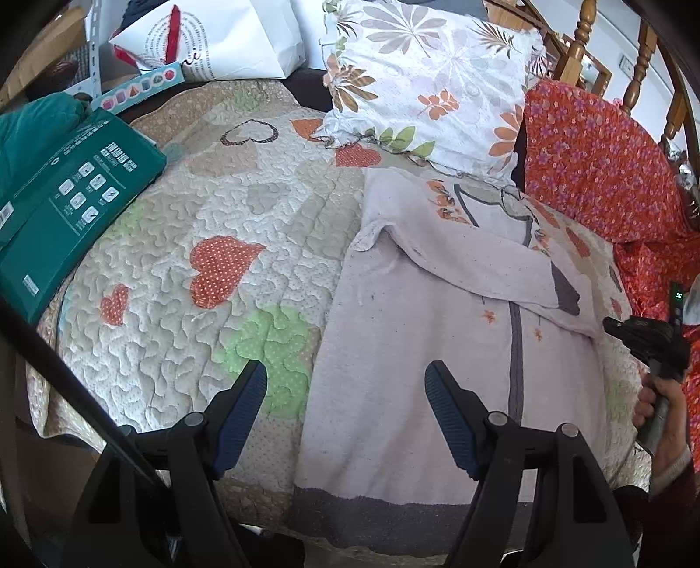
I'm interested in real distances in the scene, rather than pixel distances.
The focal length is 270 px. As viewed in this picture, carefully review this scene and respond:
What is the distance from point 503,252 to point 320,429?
0.35 meters

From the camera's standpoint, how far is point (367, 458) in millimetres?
186

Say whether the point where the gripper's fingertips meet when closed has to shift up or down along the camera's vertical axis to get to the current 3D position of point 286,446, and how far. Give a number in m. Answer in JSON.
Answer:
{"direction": "down", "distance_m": 0.087}

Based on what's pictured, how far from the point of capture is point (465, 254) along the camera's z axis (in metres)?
0.34

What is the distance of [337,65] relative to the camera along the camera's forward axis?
16.26 inches

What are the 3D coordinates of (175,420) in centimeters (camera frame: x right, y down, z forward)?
(-14.3, 10.7, 17.4)

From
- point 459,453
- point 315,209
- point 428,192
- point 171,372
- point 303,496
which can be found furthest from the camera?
point 428,192

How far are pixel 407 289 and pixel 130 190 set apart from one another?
384 millimetres

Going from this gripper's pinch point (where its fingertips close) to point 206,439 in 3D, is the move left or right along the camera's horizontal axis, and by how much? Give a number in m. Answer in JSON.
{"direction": "left", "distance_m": 0.041}

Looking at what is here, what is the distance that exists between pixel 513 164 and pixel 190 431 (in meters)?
0.69

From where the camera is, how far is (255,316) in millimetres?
233

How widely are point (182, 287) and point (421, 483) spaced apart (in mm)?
287

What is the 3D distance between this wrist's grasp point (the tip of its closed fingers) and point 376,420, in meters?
0.10

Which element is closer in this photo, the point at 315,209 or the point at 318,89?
the point at 315,209

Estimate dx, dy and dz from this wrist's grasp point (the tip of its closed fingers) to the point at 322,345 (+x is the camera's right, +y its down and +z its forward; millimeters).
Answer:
(-21, 11, 100)

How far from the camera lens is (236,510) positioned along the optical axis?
147 millimetres

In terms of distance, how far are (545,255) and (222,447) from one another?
1.585 feet

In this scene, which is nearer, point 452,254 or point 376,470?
point 376,470

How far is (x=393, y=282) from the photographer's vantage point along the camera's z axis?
0.30 metres

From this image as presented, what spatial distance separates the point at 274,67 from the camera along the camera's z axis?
1.449 feet

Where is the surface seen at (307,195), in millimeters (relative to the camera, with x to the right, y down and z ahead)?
(-52, -131, 341)

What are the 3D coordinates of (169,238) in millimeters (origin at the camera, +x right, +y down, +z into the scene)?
(-202, -63, 256)

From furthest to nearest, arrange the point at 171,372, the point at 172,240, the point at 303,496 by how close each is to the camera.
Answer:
the point at 172,240
the point at 171,372
the point at 303,496

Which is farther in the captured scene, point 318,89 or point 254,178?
point 318,89

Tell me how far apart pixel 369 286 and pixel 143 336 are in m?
0.23

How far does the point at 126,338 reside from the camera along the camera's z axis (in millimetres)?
188

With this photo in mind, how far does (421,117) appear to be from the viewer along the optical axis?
409 millimetres
